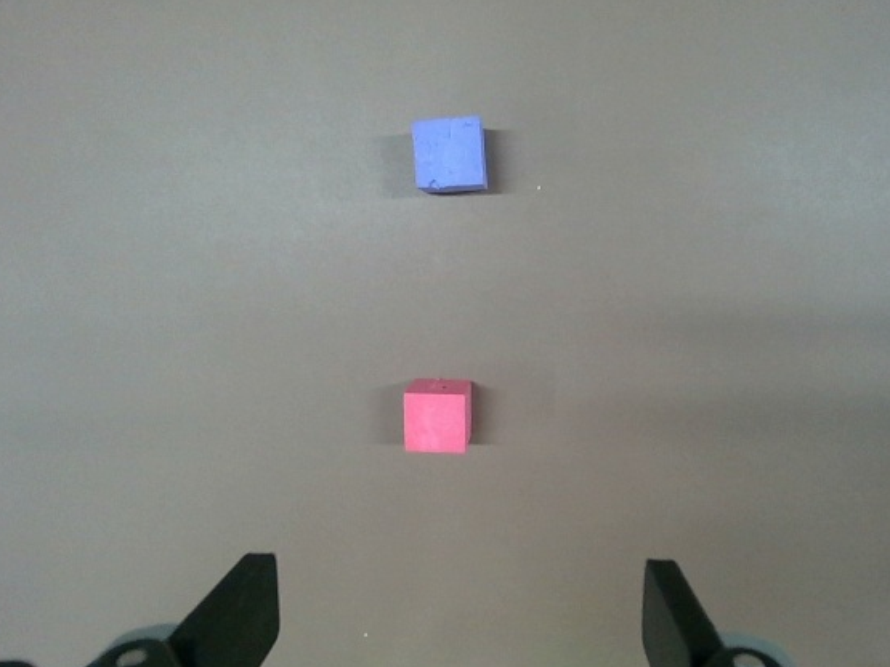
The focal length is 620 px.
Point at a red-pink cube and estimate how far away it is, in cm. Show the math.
Position in the image: (436, 416)
Endpoints: (403, 416), (472, 416)
Size in the image = 472 - 403 = 69 px
Physical size ≈ 6.7 cm
Depth = focal length · physical size / size in the image = 620 · 6.7 / 69 = 60.2 cm
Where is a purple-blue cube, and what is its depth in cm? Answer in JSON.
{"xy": [449, 154], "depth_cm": 55.2}
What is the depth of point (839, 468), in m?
0.652
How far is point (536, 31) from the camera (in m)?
0.583
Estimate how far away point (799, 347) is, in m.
0.629
